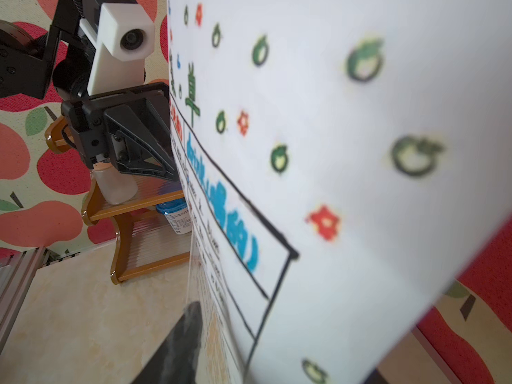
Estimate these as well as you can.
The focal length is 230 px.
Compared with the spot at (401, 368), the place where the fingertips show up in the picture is higher.
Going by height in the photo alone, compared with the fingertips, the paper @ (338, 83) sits higher.
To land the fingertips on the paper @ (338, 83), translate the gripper 0.6 in right, 3.3 in up and 0.7 in back.
